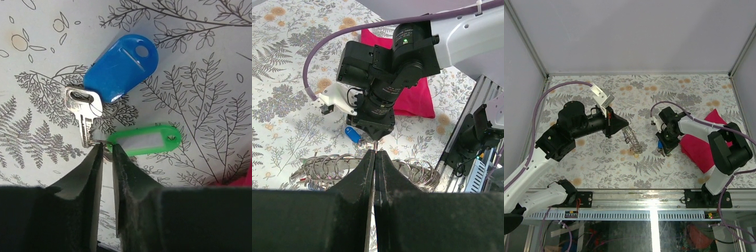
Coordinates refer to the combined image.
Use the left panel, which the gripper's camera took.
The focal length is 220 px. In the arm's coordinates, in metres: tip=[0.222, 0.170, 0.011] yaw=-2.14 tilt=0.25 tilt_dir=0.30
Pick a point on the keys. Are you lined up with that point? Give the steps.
Keys: at (118, 71)
Going straight down, the gripper lands at: (109, 140)
Offset right in the picture: about 0.007 m
Offset up in the picture: about 0.058 m
Picture right, in the arm's axes = (cos(yaw), sin(yaw)) = (cos(-2.14), sin(-2.14)) = (-0.539, -0.842)
Picture up, in the arm's axes = (-sin(yaw), cos(yaw)) = (0.842, -0.539)
Move = offset right * picture right + offset up * picture up = 0.007 * (-0.539, -0.842) + 0.058 * (0.842, -0.539) = (0.045, -0.037) m
New position = tip + move = (0.222, 0.170) + (0.045, -0.037) = (0.267, 0.133) m
Length of the move = sqrt(0.045^2 + (-0.037)^2) = 0.058 m
Lined up (within 0.02 m)? 0.058 >= 0.02, so no
